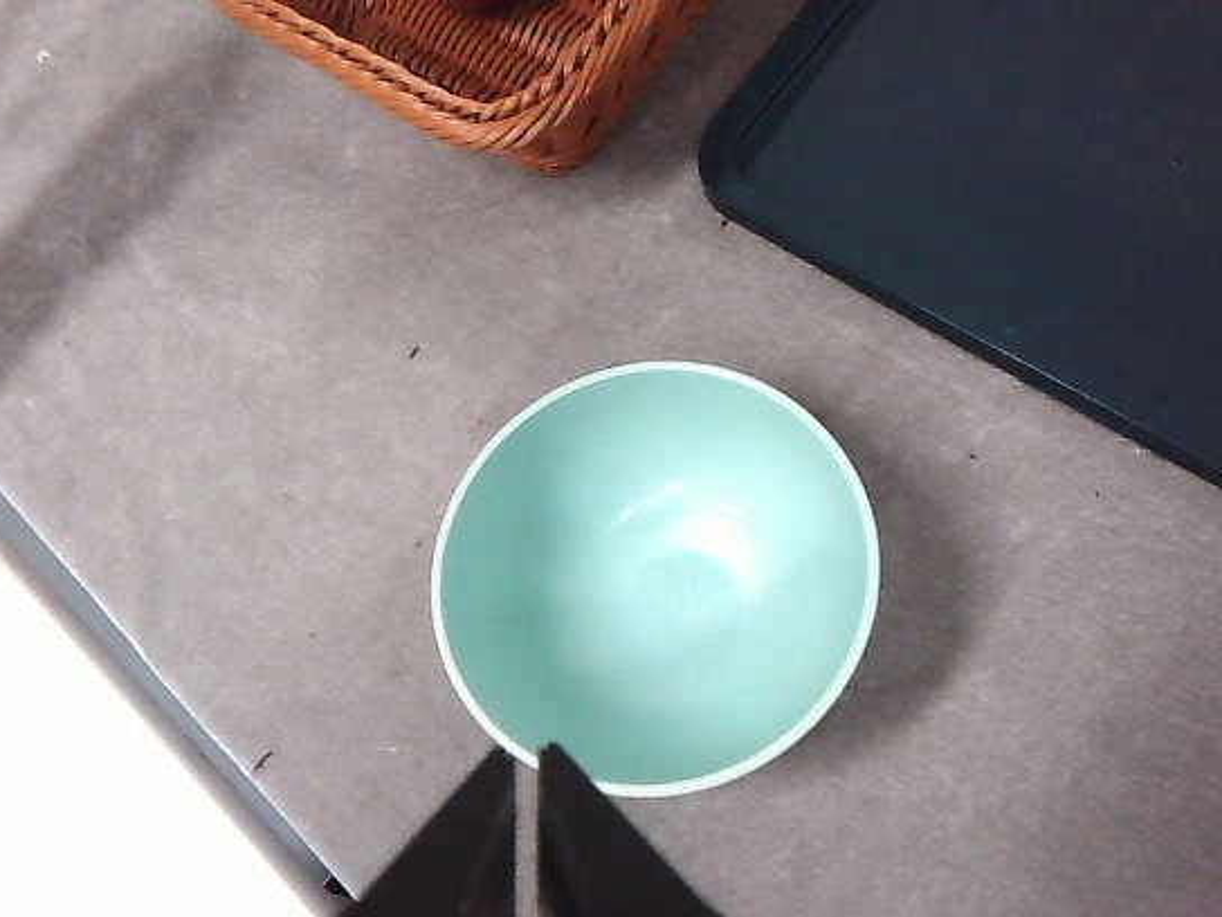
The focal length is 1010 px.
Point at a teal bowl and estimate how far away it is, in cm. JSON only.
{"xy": [654, 556], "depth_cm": 32.6}
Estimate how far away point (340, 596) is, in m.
0.359
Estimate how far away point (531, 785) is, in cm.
31.8
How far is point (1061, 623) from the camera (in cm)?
28.1
